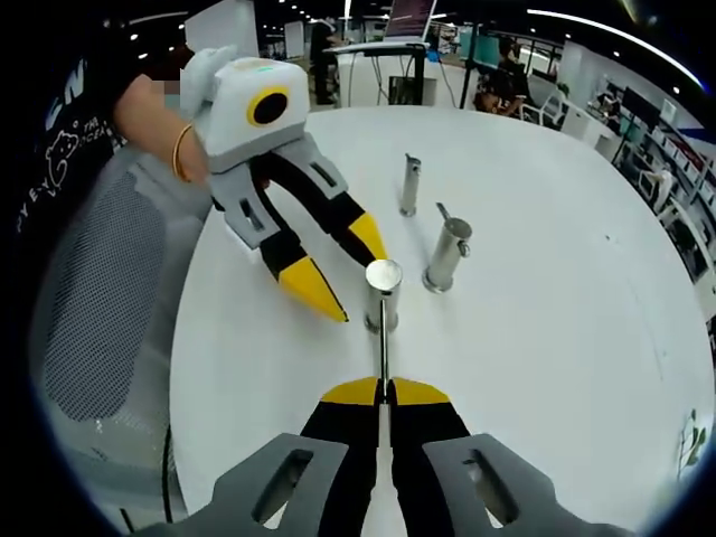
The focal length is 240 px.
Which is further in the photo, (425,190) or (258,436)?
(425,190)

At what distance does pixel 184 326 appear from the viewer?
0.168 m

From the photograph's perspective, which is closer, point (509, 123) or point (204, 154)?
point (204, 154)

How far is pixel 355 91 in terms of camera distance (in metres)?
1.518

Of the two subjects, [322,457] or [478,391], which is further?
[478,391]

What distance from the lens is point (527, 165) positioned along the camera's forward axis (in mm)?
332

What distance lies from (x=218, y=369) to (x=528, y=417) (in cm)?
24.7

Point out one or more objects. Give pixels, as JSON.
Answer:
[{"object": "mesh chair", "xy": [100, 292]}, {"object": "cotter pin", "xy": [384, 346]}]

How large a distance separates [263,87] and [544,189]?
0.391 meters

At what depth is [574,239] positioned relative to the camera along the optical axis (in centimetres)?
23.1

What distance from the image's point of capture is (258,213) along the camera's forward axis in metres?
0.129

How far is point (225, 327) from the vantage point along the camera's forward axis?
17.1cm

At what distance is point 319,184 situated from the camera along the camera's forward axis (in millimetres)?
153

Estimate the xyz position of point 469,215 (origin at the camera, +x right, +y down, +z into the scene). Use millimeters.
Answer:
(107, -65, 245)

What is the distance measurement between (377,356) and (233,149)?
167mm

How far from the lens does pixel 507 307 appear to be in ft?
0.597

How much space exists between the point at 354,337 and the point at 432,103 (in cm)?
215.4

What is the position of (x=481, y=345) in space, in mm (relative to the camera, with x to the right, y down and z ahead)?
(84, 56, 165)
